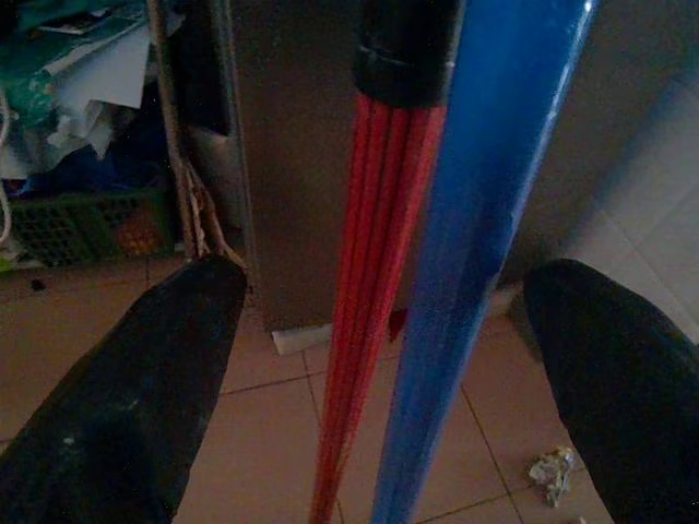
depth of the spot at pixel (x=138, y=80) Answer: 22.5 inches
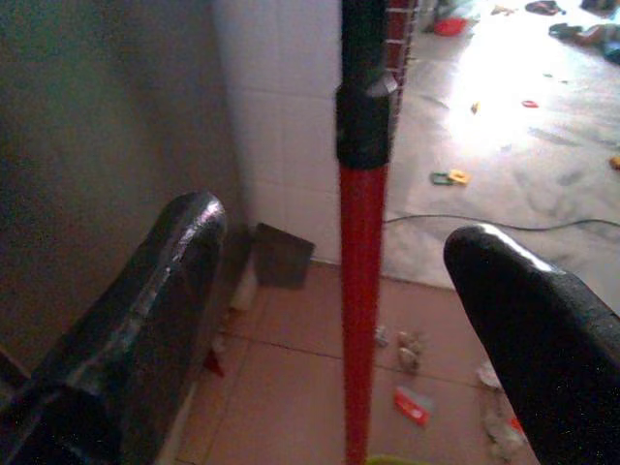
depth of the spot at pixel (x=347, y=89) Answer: 5.1 inches
